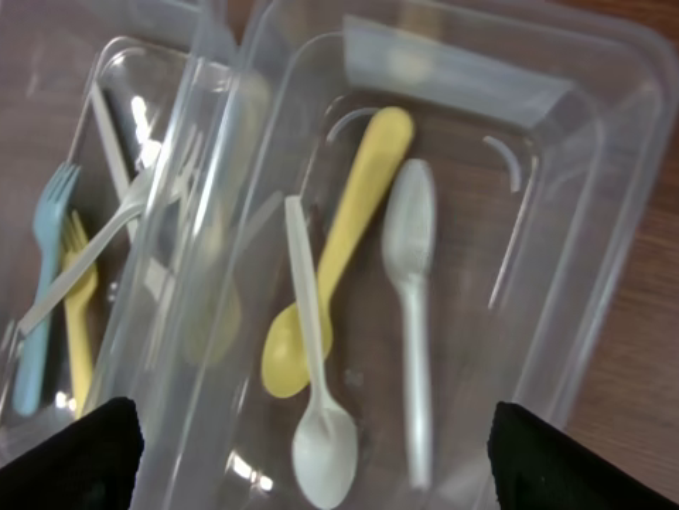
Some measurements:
Could you estimate how far the white spoon at (408, 238) is from the camera in cm? Around 23.1cm
How distant is the yellow fork from the gripper fingertips in cm? Around 23.0cm
For alignment with the white spoon at (408, 238), what lateral step should the arm take in cm? Right by 4.6cm
